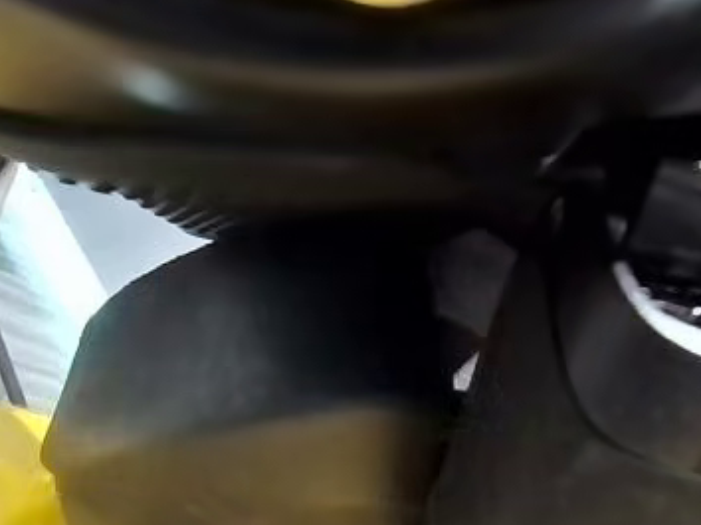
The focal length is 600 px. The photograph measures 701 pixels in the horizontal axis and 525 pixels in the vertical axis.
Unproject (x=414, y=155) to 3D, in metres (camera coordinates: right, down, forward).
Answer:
(0.006, -0.010, 0.057)

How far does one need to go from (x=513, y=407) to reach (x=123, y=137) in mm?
46

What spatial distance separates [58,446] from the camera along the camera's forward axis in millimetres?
103

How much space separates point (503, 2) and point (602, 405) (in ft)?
0.113

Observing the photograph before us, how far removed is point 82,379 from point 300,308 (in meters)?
0.048

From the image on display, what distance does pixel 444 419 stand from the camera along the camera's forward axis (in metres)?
0.073

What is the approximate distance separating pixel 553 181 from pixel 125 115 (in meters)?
0.040

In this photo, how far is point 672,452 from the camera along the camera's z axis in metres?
0.049

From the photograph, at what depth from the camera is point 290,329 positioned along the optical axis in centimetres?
7.9

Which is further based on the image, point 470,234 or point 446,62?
point 470,234

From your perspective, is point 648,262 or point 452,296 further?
point 452,296

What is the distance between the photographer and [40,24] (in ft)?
0.180

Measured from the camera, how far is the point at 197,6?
2.07 inches

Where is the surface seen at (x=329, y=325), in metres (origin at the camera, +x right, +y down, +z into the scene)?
(-0.003, 0.008, 0.078)

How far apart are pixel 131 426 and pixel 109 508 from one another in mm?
22

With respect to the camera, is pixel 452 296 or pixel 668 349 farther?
pixel 452 296

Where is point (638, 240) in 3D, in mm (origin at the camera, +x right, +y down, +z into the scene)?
(27, -2, 54)

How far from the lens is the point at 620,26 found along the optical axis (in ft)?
0.160

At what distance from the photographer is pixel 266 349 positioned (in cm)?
8.0

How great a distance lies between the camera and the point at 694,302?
0.179ft

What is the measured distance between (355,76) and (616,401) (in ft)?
0.117
